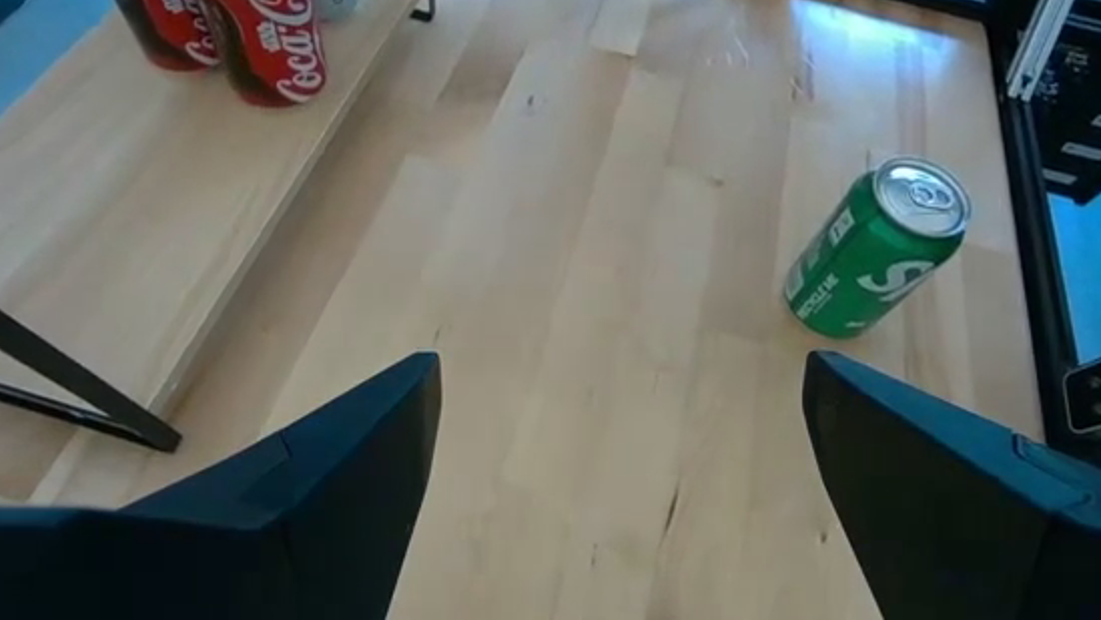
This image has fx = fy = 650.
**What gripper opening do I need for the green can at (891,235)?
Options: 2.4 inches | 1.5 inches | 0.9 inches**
2.4 inches

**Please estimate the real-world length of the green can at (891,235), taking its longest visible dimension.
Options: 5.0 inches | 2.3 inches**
5.0 inches

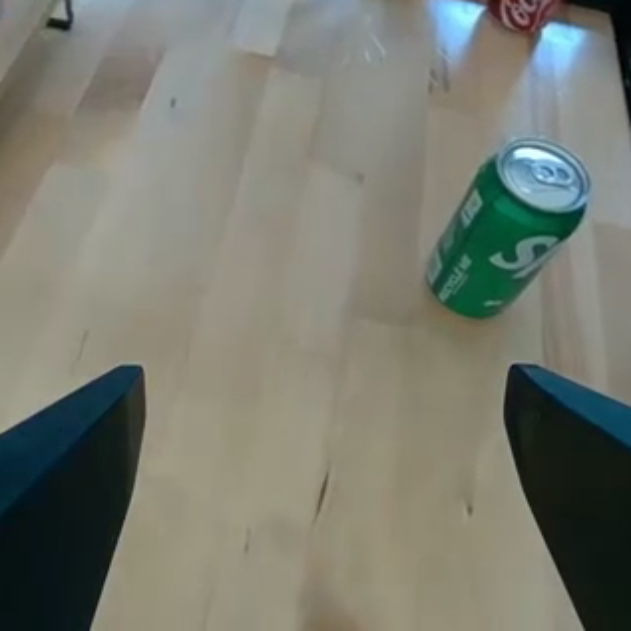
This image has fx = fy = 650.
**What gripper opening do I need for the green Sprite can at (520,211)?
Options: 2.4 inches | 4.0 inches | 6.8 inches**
2.4 inches

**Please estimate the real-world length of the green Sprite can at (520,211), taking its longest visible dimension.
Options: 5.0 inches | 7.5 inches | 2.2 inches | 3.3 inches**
5.0 inches

